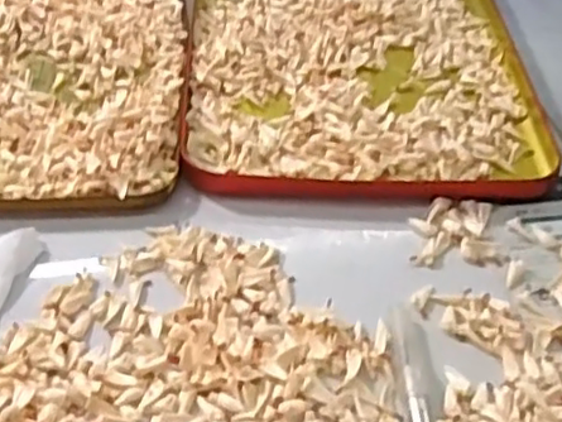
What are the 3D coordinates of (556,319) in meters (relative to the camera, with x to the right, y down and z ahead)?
(0.120, 0.046, 0.353)

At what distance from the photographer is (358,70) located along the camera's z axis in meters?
0.478

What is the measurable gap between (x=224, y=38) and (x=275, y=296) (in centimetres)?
19.5

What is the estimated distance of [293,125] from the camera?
43.4 cm

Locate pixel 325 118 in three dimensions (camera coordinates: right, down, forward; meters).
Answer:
(0.025, -0.053, 0.437)

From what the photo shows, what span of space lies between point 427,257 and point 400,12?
0.202 m

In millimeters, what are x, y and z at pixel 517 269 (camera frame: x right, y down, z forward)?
(110, 27, 374)

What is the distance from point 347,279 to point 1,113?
0.709ft

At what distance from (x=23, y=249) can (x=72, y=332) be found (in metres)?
0.052

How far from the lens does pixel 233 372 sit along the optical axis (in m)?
0.320

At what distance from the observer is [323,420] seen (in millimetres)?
314

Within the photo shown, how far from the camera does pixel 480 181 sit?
0.409m

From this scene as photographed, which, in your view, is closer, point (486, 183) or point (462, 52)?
point (486, 183)

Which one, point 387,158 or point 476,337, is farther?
point 387,158

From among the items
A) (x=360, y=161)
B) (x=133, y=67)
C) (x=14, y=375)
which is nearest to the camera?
(x=14, y=375)

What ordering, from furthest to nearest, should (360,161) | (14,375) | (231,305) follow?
(360,161)
(231,305)
(14,375)

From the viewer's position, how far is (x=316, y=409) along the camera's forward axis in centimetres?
31.5

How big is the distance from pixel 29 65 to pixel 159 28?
86mm

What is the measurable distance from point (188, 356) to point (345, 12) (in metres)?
0.277

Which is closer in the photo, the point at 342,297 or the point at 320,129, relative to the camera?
the point at 342,297

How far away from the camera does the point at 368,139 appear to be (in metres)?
0.416

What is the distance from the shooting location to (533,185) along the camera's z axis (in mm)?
407

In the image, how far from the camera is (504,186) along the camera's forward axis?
40.7cm
